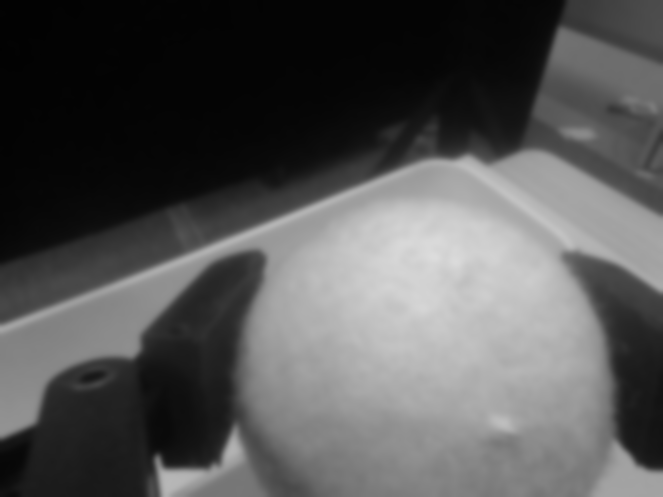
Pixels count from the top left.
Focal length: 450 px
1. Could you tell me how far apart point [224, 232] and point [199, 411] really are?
around 1.3 meters
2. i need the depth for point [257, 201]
around 1.4 meters
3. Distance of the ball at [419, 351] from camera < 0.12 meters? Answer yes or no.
yes
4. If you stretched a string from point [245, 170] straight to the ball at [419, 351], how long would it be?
around 1.3 meters
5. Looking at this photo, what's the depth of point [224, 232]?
around 1.3 meters
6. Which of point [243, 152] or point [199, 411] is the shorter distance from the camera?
point [199, 411]
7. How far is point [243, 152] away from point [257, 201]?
around 0.2 meters
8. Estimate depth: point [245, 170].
around 1.3 meters
